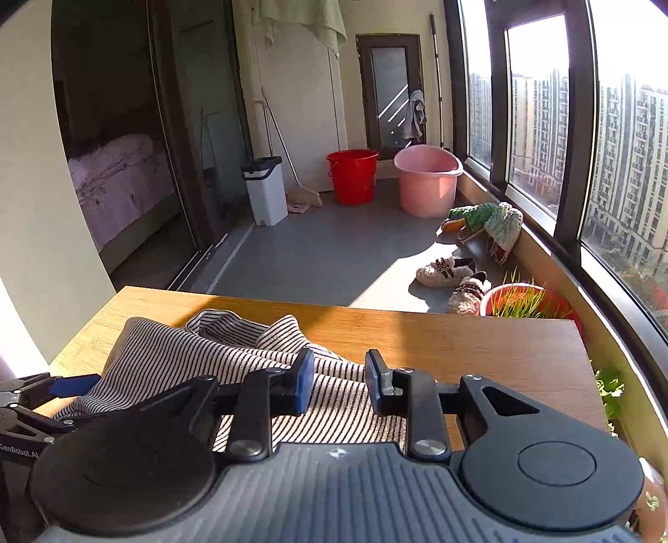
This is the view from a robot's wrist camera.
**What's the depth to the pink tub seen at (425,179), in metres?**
1.586 metres

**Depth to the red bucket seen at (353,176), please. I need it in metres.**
1.859 metres

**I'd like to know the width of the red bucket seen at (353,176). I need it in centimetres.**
28.3 centimetres

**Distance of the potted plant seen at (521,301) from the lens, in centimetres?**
85.6 centimetres

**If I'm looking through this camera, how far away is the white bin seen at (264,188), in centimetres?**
168.0 centimetres

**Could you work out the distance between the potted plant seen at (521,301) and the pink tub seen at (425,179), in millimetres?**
964 millimetres

